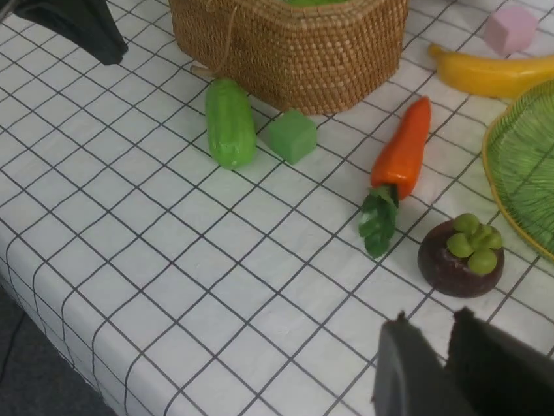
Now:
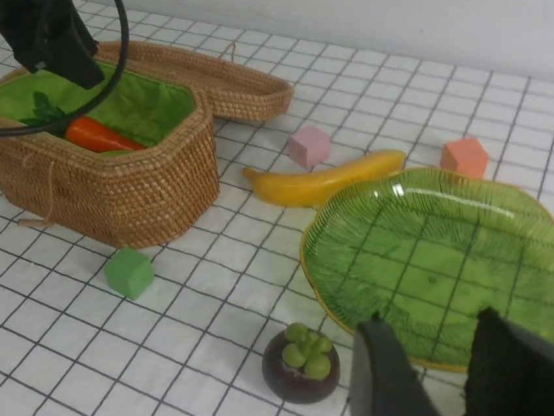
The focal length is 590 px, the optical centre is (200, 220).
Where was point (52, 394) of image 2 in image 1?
[205, 234]
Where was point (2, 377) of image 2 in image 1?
[162, 210]
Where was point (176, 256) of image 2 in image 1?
[341, 129]
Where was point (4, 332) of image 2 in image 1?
[167, 171]
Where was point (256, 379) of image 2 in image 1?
[407, 263]
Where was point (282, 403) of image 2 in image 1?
[430, 292]
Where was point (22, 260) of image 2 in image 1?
[188, 108]
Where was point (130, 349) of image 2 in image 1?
[283, 210]
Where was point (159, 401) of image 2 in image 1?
[305, 262]
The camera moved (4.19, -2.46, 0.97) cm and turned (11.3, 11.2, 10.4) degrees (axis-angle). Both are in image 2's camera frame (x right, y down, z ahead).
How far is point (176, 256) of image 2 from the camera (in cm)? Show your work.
Same point in image 1: (341, 129)
Lens distortion: small
With the camera's turn undone = (341, 129) rotated by (-11.3, -11.2, -10.4) degrees = (215, 234)
Shift in x = 215 − 176 = 39 px
Pixels from centre = 215 − 200 = 15 px
Depth = (focal length × move right − pixels from centre × move ahead) / shift = (590 × 4.19 − 15 × 0.97) / 39 = (2472.1 − 14.55) / 39 = 2457.55 / 39 = 63.0 cm
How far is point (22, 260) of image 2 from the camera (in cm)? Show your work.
Same point in image 1: (188, 108)
Lens distortion: small
With the camera's turn undone = (188, 108) rotated by (-11.3, -11.2, -10.4) degrees = (62, 239)
Shift in x = 62 − 22 = 40 px
Pixels from centre = 62 − 200 = -138 px
Depth = (focal length × move right − pixels from centre × move ahead) / shift = (590 × 4.19 − (-138) × 0.97) / 40 = (2472.1 − (-133.86)) / 40 = 2605.96 / 40 = 65.1 cm
